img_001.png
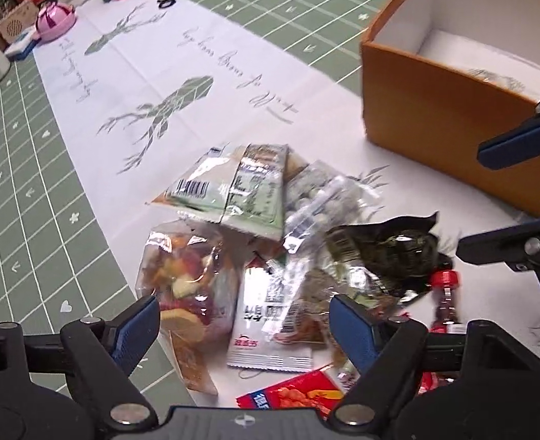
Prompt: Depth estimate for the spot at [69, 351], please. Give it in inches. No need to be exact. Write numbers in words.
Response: Three inches.

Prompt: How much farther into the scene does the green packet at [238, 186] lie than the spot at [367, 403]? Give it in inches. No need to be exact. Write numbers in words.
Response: Nine inches.

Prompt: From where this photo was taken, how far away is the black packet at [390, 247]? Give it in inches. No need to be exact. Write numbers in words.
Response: Eleven inches.

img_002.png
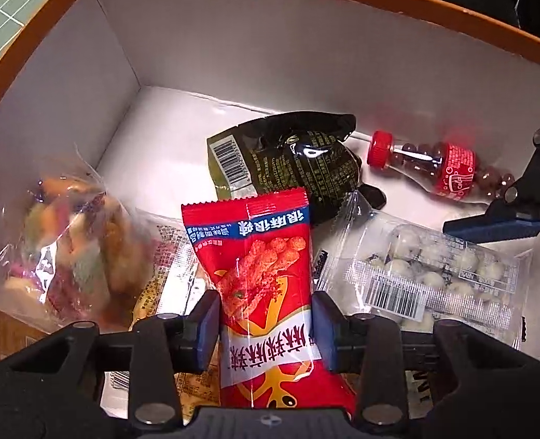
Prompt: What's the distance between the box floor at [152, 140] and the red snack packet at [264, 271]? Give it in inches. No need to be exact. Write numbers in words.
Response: Six inches.

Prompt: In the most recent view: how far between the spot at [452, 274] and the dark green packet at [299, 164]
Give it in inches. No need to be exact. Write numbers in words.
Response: Four inches.

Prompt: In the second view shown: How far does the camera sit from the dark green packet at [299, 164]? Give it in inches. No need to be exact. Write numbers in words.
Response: Eight inches.

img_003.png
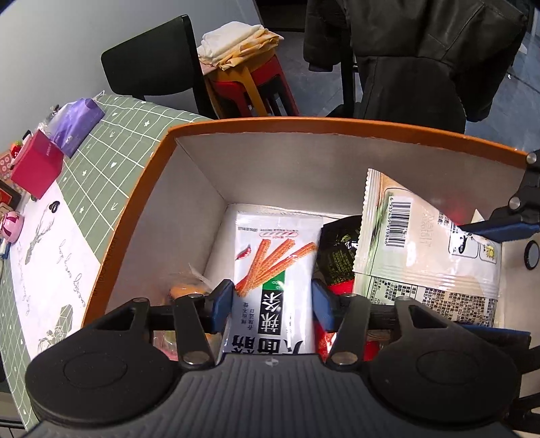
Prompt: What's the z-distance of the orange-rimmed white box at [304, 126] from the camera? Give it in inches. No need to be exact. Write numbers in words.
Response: Five inches.

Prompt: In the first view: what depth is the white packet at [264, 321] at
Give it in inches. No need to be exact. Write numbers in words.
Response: Eleven inches.

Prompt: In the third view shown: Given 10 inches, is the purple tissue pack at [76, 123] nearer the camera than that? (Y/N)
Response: N.

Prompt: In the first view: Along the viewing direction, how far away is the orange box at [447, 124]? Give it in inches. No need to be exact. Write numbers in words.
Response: Eleven inches.

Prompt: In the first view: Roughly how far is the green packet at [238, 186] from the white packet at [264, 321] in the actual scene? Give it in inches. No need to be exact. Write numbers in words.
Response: Four inches.

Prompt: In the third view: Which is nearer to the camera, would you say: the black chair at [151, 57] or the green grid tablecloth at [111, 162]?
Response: The green grid tablecloth.

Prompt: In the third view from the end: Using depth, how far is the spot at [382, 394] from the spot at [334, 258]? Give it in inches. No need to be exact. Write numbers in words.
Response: Ten inches.

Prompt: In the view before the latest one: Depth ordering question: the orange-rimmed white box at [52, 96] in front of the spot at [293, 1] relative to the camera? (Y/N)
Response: N.

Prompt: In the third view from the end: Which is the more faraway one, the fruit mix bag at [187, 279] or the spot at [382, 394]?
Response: The fruit mix bag at [187, 279].

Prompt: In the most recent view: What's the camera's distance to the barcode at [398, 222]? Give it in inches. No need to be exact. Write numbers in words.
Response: Five inches.

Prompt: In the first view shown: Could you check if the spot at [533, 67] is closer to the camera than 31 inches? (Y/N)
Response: Y.

